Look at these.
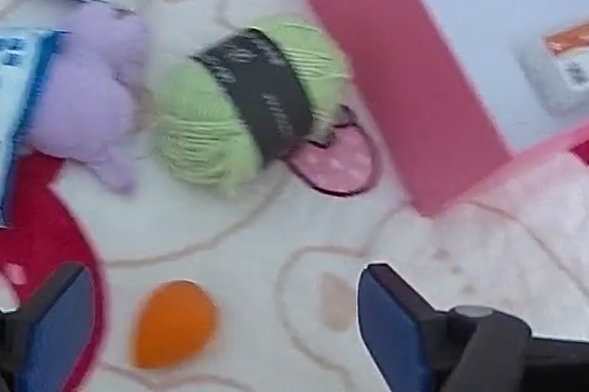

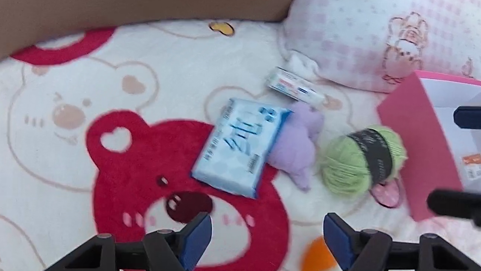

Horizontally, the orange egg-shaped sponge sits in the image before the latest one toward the left.
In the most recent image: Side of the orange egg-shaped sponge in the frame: right.
